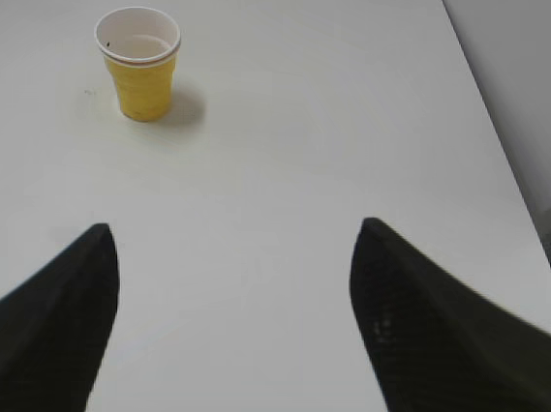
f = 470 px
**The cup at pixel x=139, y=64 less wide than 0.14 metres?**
Yes

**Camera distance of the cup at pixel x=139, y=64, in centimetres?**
37.6 centimetres

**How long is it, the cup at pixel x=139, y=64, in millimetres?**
97 millimetres

